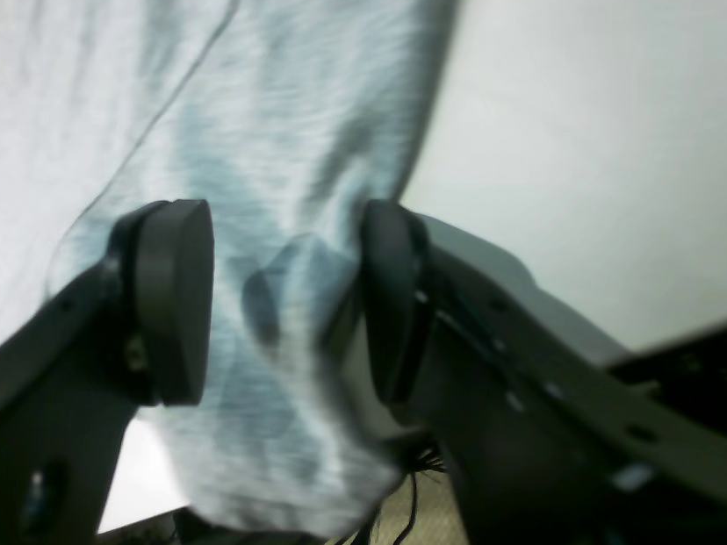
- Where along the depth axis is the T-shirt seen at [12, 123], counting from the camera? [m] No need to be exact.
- 0.22m.
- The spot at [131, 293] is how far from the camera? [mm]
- Depth: 80mm.
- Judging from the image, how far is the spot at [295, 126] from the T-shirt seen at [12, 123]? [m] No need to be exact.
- Around 0.19m.
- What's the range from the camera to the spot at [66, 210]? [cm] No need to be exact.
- About 20cm from the camera.
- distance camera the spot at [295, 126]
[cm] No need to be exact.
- It's about 13cm away.
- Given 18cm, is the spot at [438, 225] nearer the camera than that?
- Yes
